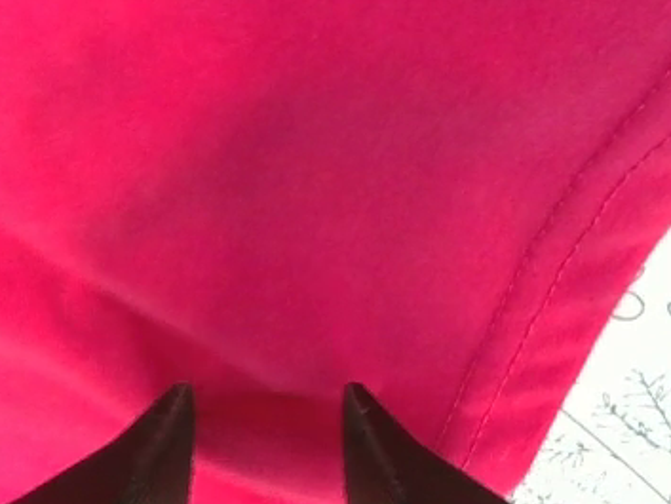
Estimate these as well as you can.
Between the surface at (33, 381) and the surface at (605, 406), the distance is 122 mm.
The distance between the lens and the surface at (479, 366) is 146 mm.
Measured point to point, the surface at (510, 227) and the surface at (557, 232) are 8 mm apart.
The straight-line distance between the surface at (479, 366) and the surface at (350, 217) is 40 mm.
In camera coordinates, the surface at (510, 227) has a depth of 131 mm.
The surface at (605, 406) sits 157 mm from the camera.
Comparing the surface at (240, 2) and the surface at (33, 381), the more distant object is the surface at (33, 381).
